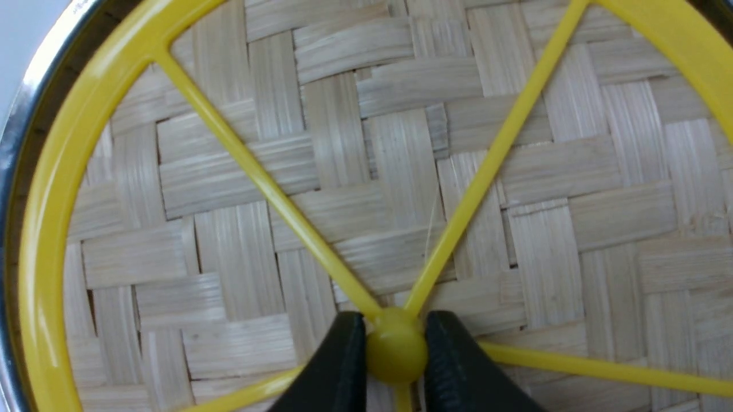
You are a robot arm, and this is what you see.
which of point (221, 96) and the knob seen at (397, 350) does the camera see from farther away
point (221, 96)
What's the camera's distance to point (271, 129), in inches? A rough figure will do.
5 in
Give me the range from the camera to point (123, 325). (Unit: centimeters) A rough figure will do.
13 cm
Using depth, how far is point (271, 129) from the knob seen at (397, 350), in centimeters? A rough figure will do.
6 cm
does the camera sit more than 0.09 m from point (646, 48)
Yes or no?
yes
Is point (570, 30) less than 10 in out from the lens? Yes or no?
yes
